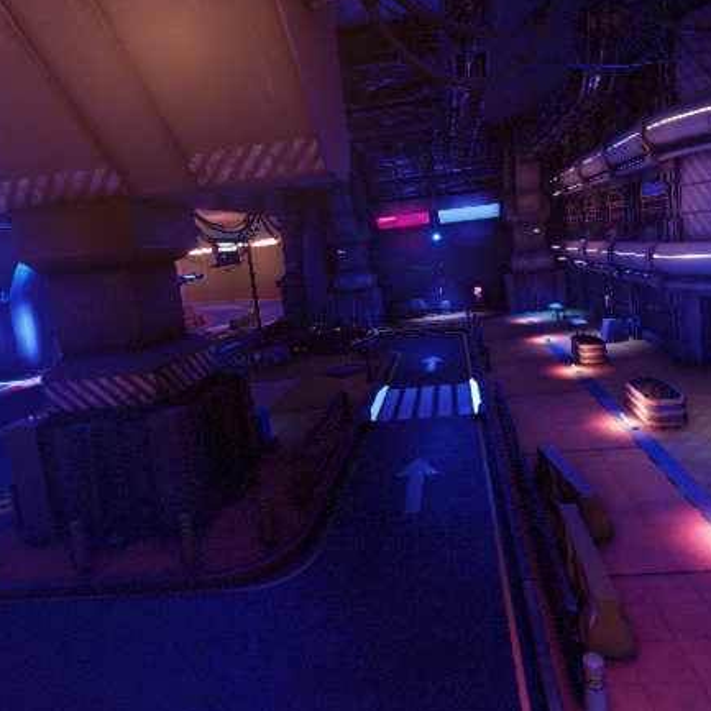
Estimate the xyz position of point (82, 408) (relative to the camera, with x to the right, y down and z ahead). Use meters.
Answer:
(-6.08, 1.09, 12.76)

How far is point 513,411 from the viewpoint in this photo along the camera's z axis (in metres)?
16.8

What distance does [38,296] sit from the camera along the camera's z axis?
38.9 metres

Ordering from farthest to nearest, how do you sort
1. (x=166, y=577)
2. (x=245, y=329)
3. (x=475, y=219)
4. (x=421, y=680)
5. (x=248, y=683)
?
(x=245, y=329), (x=475, y=219), (x=166, y=577), (x=248, y=683), (x=421, y=680)

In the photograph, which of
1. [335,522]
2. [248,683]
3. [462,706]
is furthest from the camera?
[335,522]

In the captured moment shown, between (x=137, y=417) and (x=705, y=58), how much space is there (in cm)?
2006

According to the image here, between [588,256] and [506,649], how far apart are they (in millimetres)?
24482

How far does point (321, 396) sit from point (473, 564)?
12.5 m

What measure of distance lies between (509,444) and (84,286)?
1088cm

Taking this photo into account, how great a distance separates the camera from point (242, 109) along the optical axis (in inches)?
375

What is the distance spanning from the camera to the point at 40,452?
495 inches

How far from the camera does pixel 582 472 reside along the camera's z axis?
12.2 metres

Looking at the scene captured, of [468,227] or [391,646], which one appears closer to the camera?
[391,646]

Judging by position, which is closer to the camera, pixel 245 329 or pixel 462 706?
pixel 462 706

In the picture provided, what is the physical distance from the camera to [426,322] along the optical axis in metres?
36.8

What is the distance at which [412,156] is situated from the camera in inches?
1387

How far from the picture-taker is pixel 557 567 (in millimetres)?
7126

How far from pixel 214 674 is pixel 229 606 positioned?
4.92 ft

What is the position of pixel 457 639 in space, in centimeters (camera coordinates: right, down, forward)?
(158, 420, 827)

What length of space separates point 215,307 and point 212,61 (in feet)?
218

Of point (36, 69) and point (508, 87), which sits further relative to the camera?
point (508, 87)

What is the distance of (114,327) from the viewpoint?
1264cm

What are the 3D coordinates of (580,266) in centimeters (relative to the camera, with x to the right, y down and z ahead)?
(1399, -555, 3088)
